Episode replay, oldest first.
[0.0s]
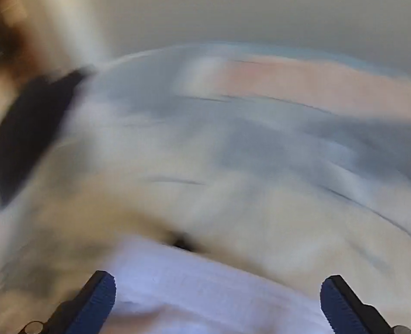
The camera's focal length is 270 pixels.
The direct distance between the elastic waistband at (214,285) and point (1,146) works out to 48.3 centimetres.
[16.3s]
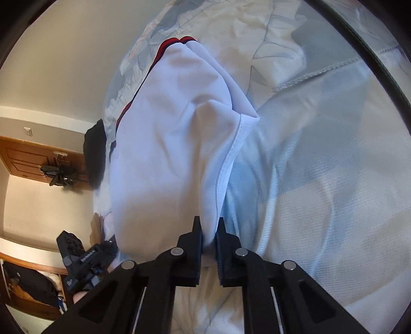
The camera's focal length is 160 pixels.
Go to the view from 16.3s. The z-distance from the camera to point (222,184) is 10.6 centimetres.
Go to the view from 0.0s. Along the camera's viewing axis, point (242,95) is 26.6 centimetres out.
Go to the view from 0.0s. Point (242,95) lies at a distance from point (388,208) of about 17.7 centimetres.
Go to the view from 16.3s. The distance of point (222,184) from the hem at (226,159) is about 1.7 centimetres.
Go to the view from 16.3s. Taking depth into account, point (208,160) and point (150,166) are 9.0 centimetres apart.
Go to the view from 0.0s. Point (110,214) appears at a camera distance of 27.4 centimetres.
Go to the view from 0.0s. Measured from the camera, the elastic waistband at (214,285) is 18.9 centimetres away.
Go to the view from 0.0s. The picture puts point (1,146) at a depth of 40.8 centimetres.
